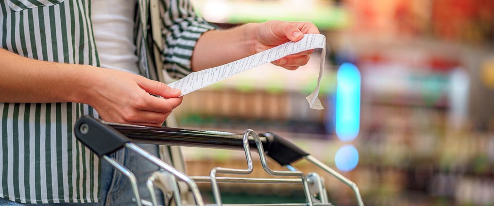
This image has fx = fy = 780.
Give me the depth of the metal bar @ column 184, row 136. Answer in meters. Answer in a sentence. The camera sees the metal bar @ column 184, row 136 at a depth of 1.38 m.
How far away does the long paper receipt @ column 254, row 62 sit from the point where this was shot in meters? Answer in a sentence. The range from the camera to the long paper receipt @ column 254, row 62 is 1.35 m.
